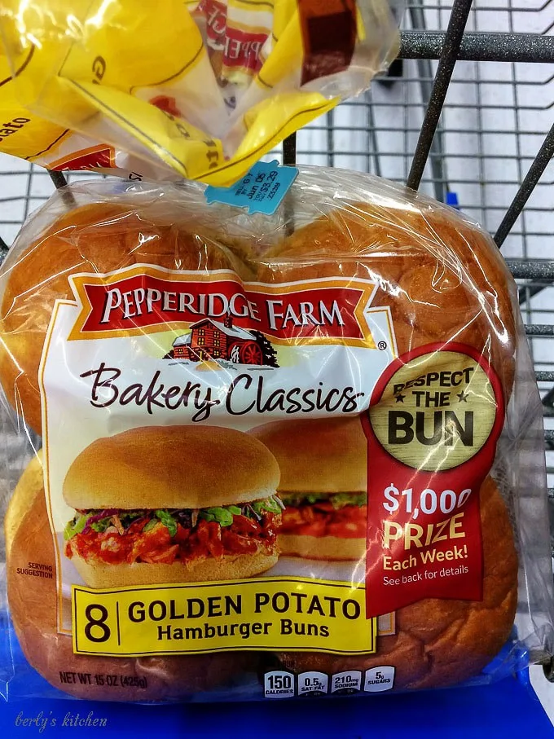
<question>How far is the spot at pixel (56,88) from where the picture was taken? (Unit: cm)</question>
<answer>about 33.9 centimeters</answer>
<question>What distance is the respect the bun badge seen at (428,474) from the camera at? (Unit: cm)</question>
<answer>about 39.7 centimeters</answer>
<question>From where this photo was taken, how far away is the gold circular badge seen at (435,411)? (Unit: cm)</question>
<answer>about 39.9 centimeters</answer>
<question>I'd like the distance from the camera to the golden brown hamburger bun seen at (412,274). (Unit: cm)</question>
<answer>about 41.1 centimeters</answer>
